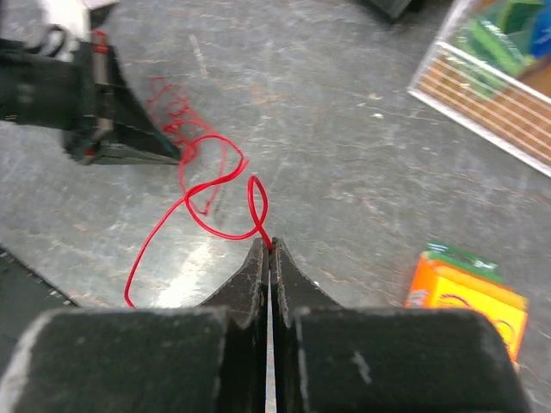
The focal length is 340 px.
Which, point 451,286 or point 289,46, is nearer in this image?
point 451,286

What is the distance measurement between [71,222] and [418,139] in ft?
1.305

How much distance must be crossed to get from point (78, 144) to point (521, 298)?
0.387 meters

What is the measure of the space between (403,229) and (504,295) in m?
0.108

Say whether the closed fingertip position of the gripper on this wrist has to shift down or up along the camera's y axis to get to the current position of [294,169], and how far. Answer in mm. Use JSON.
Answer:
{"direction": "up", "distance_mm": 60}

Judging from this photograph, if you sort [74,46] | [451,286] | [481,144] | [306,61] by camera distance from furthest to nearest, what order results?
[306,61]
[481,144]
[74,46]
[451,286]

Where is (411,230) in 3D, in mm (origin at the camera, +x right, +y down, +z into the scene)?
(143, 24, 348)

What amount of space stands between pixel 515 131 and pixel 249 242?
0.990ft

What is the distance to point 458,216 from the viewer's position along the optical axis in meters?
0.349

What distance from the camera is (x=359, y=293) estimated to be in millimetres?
336

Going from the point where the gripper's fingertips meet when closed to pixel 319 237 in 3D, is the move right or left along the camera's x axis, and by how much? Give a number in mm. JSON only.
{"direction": "right", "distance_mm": 50}

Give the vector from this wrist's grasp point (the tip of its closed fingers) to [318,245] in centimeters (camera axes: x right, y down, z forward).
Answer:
(4.9, 2.2, 20.1)

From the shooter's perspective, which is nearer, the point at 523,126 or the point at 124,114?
the point at 124,114

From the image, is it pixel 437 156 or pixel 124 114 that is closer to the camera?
pixel 124 114

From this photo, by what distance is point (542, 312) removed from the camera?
321 mm

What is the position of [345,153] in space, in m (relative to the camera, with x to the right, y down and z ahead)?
(0.079, -0.059, 0.373)

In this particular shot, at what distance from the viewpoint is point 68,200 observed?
1.240 ft

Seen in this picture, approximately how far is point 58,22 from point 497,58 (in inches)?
16.34

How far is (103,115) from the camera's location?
0.910 feet

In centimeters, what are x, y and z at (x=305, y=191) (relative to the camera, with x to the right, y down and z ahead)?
(3.4, -1.7, 36.5)

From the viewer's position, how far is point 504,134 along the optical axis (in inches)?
13.97

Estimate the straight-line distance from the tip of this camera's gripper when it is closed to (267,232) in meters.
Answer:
0.207

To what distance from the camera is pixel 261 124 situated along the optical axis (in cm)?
38.8

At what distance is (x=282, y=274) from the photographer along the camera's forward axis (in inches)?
4.02

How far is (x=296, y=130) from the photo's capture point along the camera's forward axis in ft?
1.258

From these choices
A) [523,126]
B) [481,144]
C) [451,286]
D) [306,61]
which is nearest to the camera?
[451,286]
